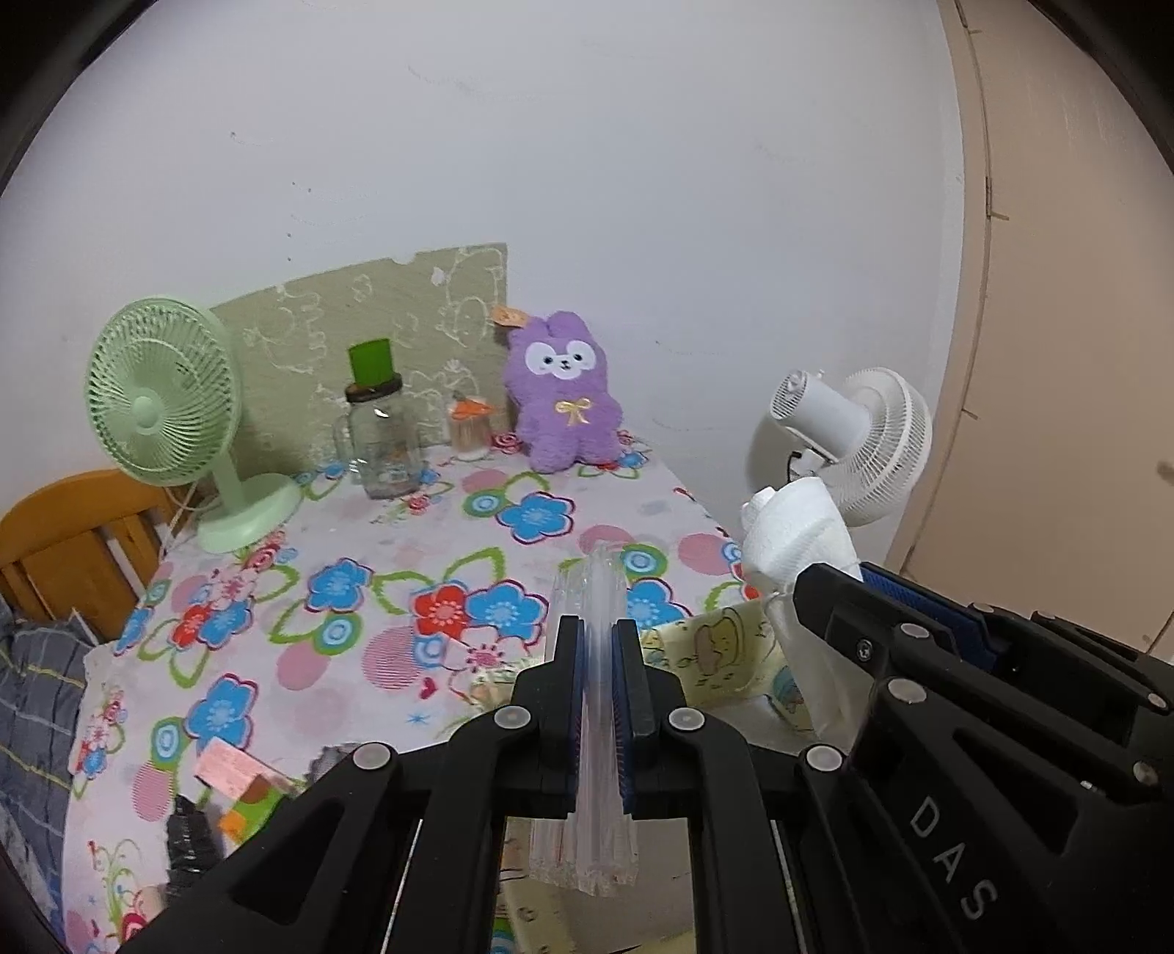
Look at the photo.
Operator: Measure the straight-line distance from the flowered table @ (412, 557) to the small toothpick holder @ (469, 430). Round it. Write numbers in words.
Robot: twenty-one centimetres
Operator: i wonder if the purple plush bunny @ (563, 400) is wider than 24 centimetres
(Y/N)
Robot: N
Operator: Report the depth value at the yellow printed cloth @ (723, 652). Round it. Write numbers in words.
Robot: twenty-four centimetres
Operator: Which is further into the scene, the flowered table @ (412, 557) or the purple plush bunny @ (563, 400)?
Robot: the purple plush bunny
